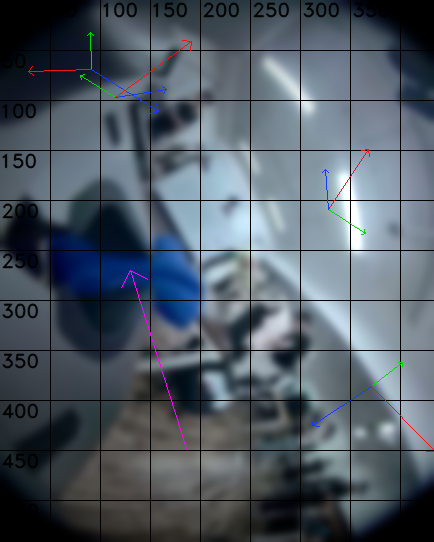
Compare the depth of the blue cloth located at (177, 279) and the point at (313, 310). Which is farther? the point at (313, 310)
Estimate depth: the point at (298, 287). 339 centimetres
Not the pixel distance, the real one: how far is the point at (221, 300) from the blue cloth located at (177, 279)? 80 centimetres
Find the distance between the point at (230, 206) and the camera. 292 centimetres
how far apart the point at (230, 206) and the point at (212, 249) 269 centimetres
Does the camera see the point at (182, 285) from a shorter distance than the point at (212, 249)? yes
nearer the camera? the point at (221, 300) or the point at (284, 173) the point at (221, 300)
